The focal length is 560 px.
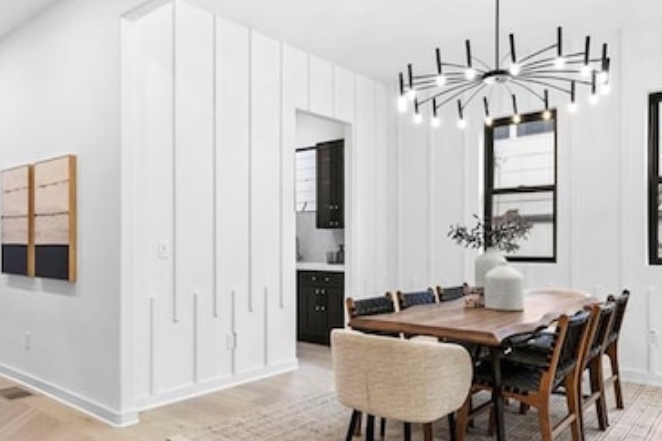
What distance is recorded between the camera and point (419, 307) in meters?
3.51

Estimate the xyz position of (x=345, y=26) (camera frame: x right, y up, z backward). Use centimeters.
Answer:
(10, 154, -456)

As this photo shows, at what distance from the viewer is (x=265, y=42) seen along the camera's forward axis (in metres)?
4.73

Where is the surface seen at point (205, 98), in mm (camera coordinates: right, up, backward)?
(-955, 912, -4182)

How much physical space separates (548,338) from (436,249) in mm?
2420

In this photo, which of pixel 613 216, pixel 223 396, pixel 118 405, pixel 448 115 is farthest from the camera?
pixel 448 115

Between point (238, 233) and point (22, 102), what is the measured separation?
6.45 ft

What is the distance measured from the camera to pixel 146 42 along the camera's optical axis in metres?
3.75

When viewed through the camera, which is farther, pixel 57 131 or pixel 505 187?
pixel 505 187

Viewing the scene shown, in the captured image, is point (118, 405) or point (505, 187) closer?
point (118, 405)

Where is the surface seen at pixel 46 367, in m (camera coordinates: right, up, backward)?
(-2.10, -1.08, -3.89)

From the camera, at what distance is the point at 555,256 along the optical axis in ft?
17.1

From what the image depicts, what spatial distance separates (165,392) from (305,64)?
3121 millimetres

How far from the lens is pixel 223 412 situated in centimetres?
358

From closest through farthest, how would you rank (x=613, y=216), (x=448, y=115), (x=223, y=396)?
1. (x=223, y=396)
2. (x=613, y=216)
3. (x=448, y=115)

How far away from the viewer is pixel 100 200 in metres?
3.44

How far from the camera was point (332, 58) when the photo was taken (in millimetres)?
5354

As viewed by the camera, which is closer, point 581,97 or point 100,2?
point 100,2

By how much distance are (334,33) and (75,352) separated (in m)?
3.20

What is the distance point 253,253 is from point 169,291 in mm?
873

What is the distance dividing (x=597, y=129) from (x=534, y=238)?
3.55ft

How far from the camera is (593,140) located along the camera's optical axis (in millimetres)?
5013

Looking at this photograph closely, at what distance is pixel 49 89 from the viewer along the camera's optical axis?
12.9 feet
